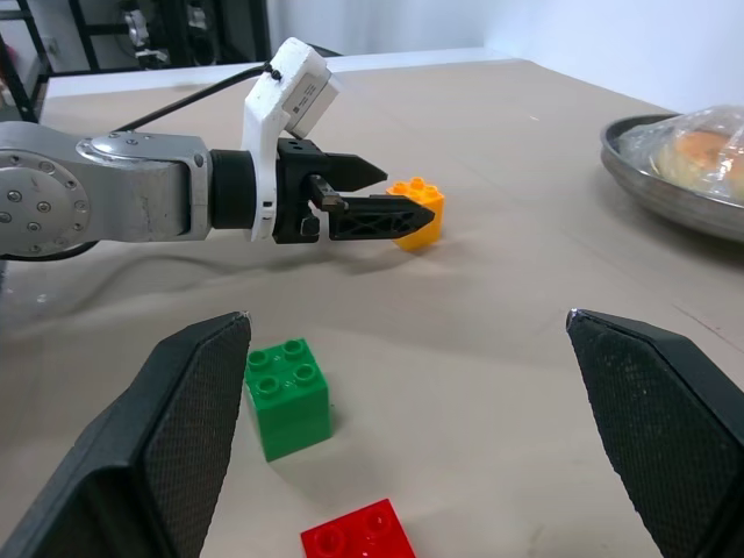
1. Using the green cube near (286, 394) as the anchor, which vertical direction in the image is the red cube near (362, 538)? Select up or down.
(1) up (2) down
2
2. In terms of the image's left and right, which way does the green cube near (286, 394) go to reach the yellow-orange cube near (430, 230)?
(1) left (2) right
2
3. In the image, going from the red cube near (362, 538) to the yellow-orange cube near (430, 230), is the direction up or down?
(1) down (2) up
2
4. The green cube near (286, 394) is the goal; which way does the yellow-orange cube near (430, 230) move relative to the camera: farther or closer?
(1) farther (2) closer
2
5. From this view, does the green cube near (286, 394) appear narrower than 3 in?
(1) No (2) Yes
2
6. Is the red cube near (362, 538) supposed to come closer to the camera or go farther from the camera to get to the yellow-orange cube near (430, 230)?
(1) farther (2) closer
1
